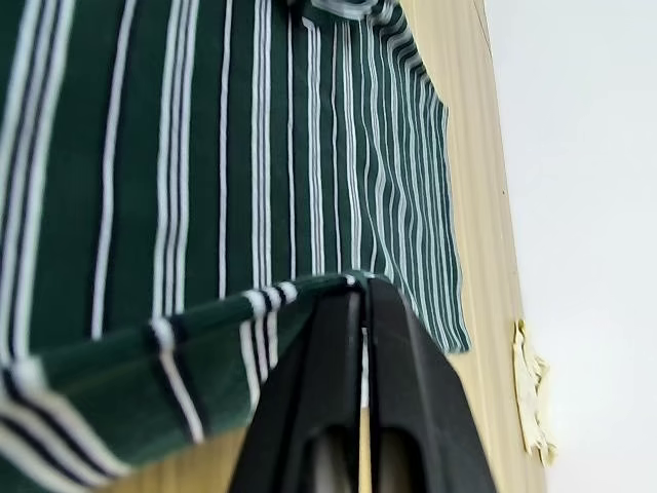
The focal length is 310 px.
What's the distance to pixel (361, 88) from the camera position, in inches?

That's 9.7 in.

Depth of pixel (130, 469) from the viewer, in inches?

About 4.4 in from the camera.

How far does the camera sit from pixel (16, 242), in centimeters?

Pixel (16, 242) sits about 9.2 cm away.

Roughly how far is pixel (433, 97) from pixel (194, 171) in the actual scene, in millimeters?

Around 361 mm.

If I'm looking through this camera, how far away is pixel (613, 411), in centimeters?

Maybe 55.0 cm.

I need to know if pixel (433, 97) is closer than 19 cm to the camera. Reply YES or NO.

NO

